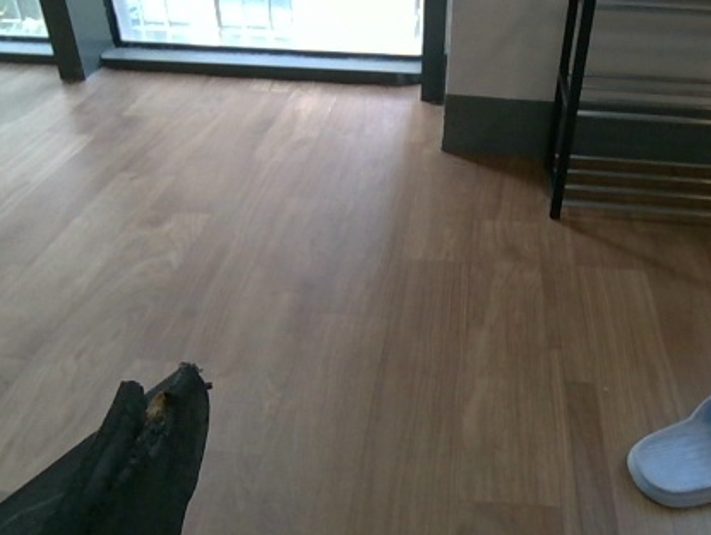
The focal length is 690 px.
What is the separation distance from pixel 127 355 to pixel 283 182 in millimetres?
450

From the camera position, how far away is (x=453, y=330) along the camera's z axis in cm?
85.2

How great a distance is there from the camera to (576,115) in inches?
39.39

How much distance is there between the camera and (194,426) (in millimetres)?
96

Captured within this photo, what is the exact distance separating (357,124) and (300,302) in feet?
1.86

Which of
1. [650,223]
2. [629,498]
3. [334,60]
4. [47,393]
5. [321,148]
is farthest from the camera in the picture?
[334,60]

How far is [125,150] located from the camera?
4.303 feet

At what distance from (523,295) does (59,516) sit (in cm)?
86.6

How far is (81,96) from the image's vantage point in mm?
1541

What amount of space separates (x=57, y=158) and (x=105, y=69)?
0.49 metres

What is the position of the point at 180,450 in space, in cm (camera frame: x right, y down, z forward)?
(-2.2, 2.4, 9.2)

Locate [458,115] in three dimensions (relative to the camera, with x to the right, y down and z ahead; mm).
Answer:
(180, -264, 1172)

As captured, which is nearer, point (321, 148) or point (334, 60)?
point (321, 148)

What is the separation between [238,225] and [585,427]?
0.60 meters

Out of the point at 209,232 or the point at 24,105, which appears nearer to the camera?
the point at 209,232

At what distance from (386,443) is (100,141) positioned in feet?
3.01

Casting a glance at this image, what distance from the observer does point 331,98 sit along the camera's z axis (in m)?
1.48

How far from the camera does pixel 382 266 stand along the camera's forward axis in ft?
3.19

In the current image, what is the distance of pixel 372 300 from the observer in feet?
2.97

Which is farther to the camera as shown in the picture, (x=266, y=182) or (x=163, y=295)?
(x=266, y=182)

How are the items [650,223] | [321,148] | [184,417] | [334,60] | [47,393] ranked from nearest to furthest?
[184,417] < [47,393] < [650,223] < [321,148] < [334,60]

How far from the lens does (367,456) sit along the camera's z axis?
0.70 meters

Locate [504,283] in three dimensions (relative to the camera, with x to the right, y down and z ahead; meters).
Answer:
(0.204, 0.022, 0.923)
